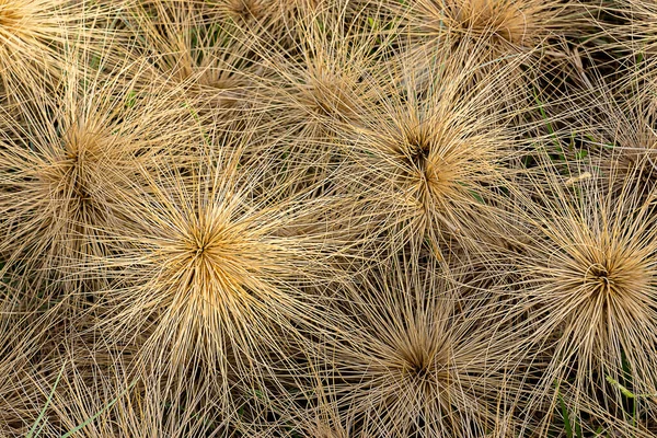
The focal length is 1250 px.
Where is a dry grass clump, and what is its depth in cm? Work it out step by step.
Location: (215, 274)
Endpoints: (195, 399), (237, 134)
Span in the image = √((237 - 195)² + (399 - 134)²) = 268 px
True span ≈ 23.0 cm
Distance = focal length · true span / span in the image = 1250 · 23.0 / 268 = 107.3 cm
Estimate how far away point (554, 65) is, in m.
1.195
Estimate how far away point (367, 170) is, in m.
1.097
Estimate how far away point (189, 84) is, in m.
1.167
